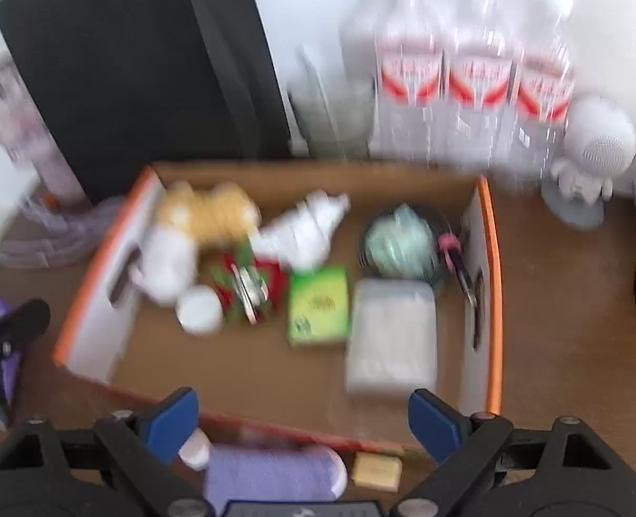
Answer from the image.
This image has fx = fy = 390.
What's the range from the camera to the point at x=416, y=234? Answer: Roughly 312mm.
Estimate the distance from the camera to the point at x=411, y=331. Answer: Roughly 276mm.
the point at x=186, y=431 further from lens than the point at x=190, y=212
Write 1 for yes and 0 for no. Answer: 0
For this photo, is the point at x=102, y=429 or the point at x=443, y=19 closer to the camera? Answer: The point at x=102, y=429.
I want to know how far the point at x=102, y=429 is from the point at x=416, y=234. Answer: Roughly 278mm.
Camera distance of the point at x=360, y=443? Answer: Roughly 244mm.
